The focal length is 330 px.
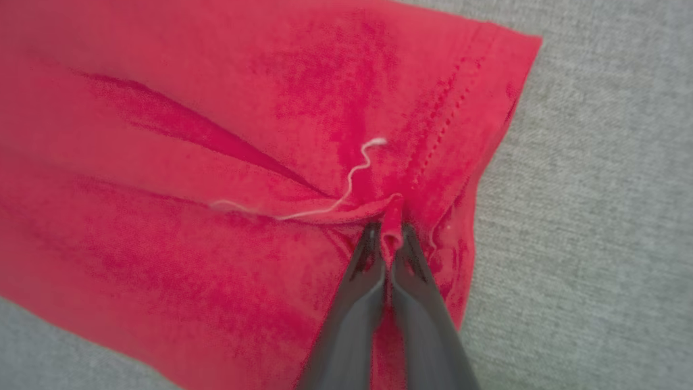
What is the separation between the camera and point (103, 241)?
12.7 cm

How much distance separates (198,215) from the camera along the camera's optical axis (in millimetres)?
119

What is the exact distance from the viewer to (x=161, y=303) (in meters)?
0.119

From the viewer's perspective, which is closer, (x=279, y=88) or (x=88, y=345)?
(x=279, y=88)

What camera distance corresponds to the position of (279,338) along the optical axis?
0.107m

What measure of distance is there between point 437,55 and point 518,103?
2.9 centimetres

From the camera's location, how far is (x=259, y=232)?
11.2 cm

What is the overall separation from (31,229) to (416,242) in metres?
0.150

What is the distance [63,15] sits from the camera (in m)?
0.131

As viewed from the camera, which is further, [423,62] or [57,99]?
[57,99]

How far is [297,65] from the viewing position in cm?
10.6

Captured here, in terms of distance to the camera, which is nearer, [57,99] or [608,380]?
[608,380]

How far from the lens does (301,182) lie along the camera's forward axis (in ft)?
0.350

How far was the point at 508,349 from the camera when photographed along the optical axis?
3.65 inches

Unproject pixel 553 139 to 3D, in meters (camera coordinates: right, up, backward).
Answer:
(0.062, 0.017, -0.094)

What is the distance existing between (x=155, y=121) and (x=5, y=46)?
0.083m

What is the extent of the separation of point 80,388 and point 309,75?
152 millimetres

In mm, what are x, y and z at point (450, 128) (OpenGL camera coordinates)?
(29, 19, -92)

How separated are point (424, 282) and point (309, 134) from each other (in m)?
0.056

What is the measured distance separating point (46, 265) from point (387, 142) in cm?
13.8

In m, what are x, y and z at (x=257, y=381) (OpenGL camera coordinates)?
(-0.029, -0.061, -0.109)
